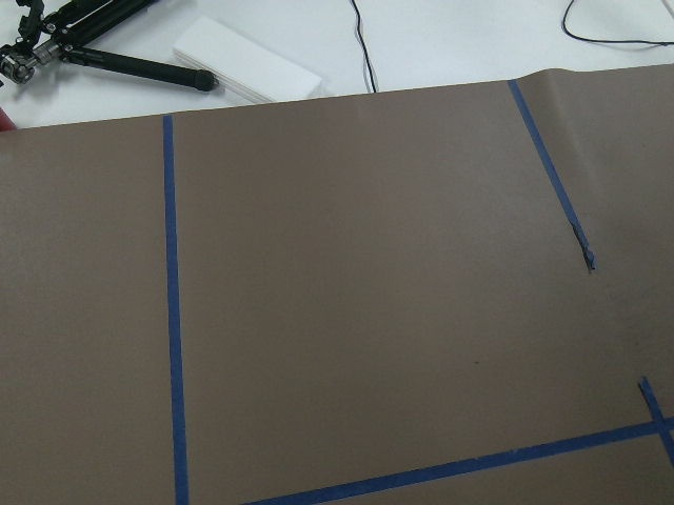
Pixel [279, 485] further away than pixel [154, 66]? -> No.
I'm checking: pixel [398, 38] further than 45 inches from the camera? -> No.
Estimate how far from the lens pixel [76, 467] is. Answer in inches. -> 15.1 inches.
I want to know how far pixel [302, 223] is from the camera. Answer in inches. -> 19.2 inches.
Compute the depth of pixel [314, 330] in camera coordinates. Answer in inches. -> 17.4 inches.
